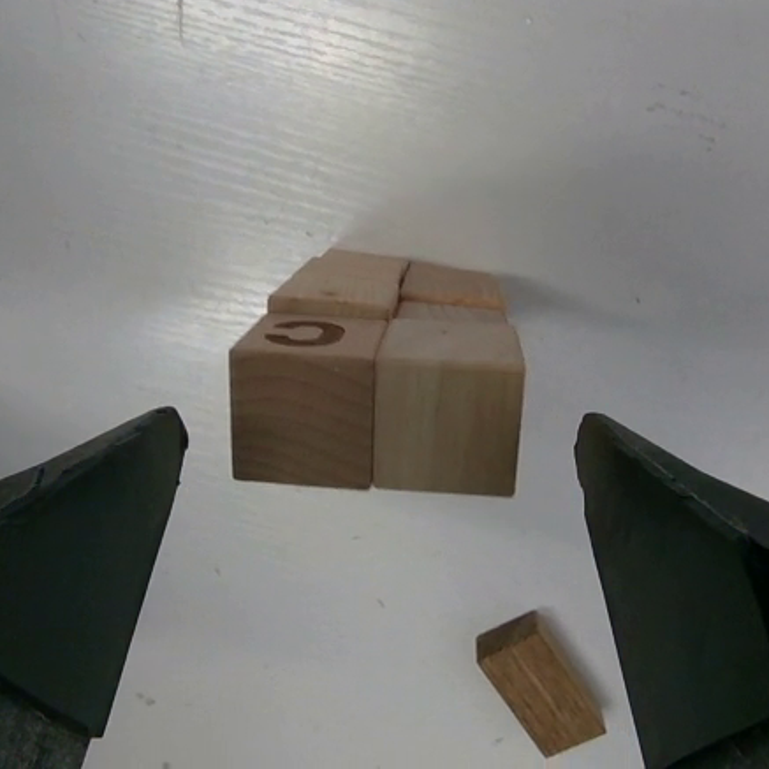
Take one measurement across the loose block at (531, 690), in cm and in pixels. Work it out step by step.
Real size ≈ 3.2 cm
Edges: (509, 705), (571, 665)
Size in pixels = √((571 − 509)² + (705 − 665)²) = 74 px
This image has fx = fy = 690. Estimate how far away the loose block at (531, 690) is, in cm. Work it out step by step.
Distance from the camera = focal length × real size ÷ size in pixels = 690 × 3.2 ÷ 74 = 29.8 cm
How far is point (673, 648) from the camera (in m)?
0.096
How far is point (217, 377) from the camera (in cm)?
27.0
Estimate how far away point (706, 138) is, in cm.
23.0
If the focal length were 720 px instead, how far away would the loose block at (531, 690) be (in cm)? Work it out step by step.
Distance from the camera = focal length × real size ÷ size in pixels = 720 × 3.2 ÷ 74 = 31.1 cm
